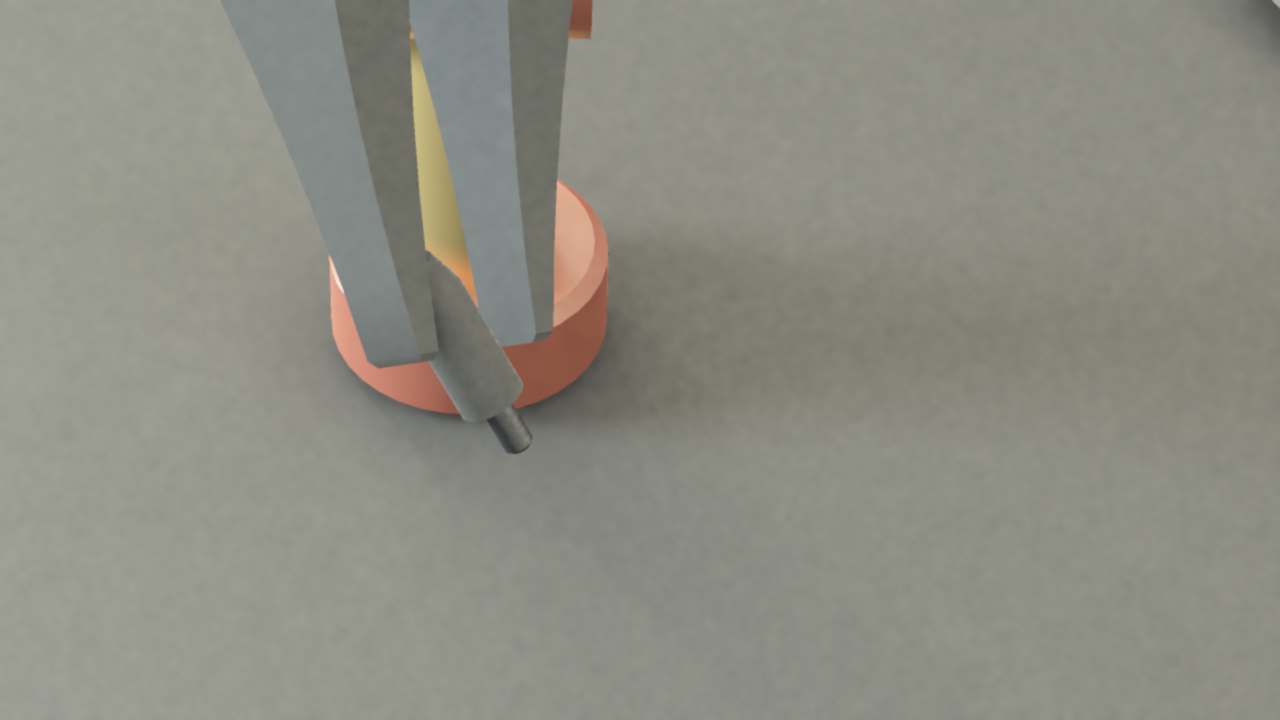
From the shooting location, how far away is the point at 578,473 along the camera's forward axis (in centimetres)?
127.8

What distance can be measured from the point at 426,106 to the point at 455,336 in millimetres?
462

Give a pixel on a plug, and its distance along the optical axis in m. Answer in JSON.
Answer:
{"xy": [474, 361], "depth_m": 0.779}

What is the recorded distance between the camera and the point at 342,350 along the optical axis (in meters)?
1.303

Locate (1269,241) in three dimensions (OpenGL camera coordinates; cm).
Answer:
(19.1, 3.6, -135.6)

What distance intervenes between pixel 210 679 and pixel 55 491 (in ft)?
0.280

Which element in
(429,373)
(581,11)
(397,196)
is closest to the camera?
(397,196)

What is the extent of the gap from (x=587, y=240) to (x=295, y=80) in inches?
21.24

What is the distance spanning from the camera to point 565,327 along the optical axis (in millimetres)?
1281

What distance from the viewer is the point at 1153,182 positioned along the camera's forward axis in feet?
4.507

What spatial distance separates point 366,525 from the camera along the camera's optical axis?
1.261m

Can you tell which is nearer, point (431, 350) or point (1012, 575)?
point (431, 350)

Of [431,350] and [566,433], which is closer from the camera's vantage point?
[431,350]

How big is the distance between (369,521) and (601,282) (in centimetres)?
9.8

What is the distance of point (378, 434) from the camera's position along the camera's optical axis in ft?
4.224

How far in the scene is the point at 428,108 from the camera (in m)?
1.233

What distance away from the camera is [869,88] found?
140.2 centimetres

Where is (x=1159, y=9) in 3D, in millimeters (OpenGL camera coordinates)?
(166, 112, -1434)
